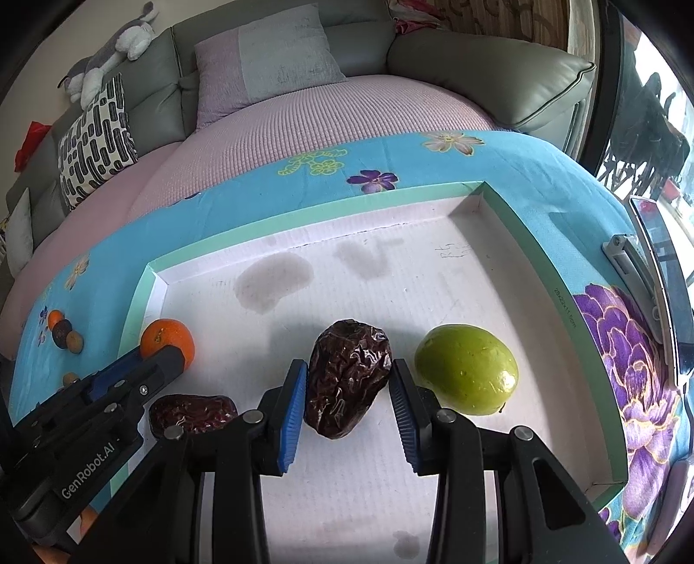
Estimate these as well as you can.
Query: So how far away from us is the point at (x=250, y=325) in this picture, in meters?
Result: about 0.17m
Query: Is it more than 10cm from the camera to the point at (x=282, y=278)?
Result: yes
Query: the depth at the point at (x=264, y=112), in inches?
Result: about 17in
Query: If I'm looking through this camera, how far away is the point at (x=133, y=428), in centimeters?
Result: about 8cm
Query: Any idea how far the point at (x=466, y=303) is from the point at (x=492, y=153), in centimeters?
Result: about 22cm
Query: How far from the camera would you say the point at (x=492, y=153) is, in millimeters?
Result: about 243mm
